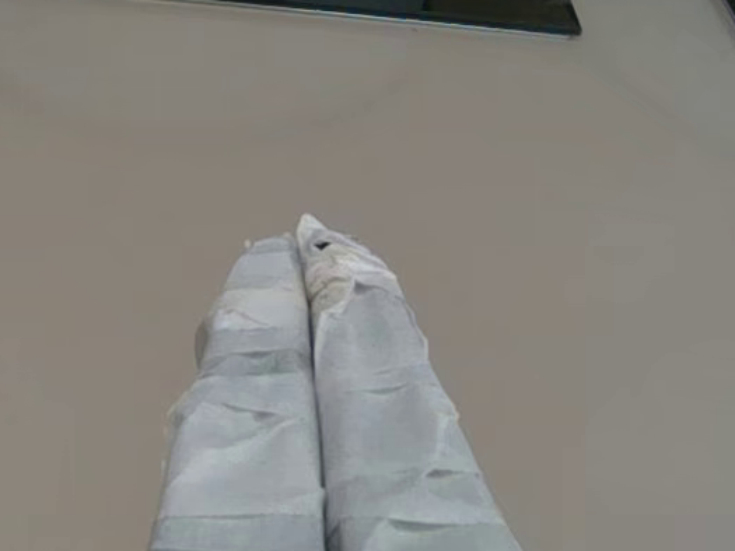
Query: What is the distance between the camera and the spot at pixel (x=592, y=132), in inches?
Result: 11.7
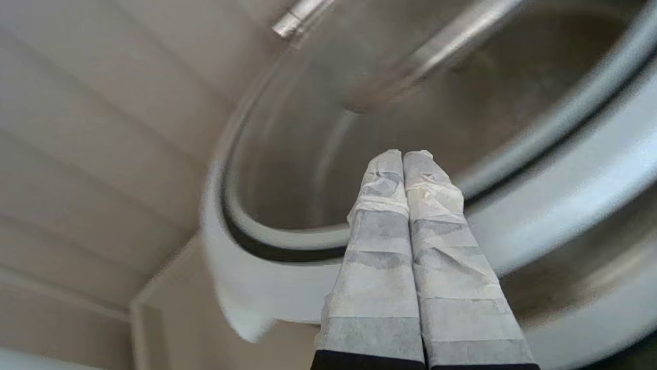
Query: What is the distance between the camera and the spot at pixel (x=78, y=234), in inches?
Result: 18.7
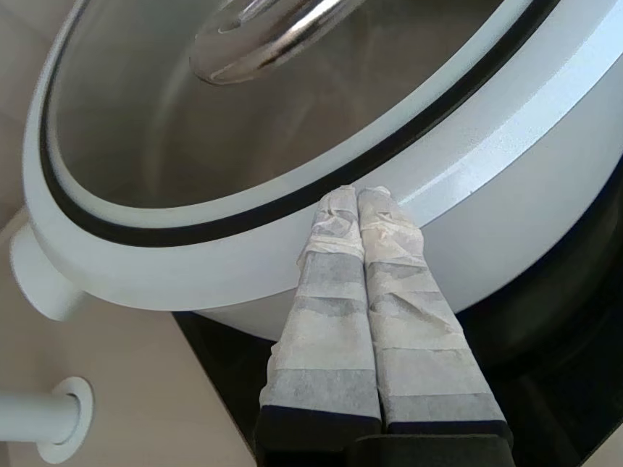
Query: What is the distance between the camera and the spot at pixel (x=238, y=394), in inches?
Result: 10.6
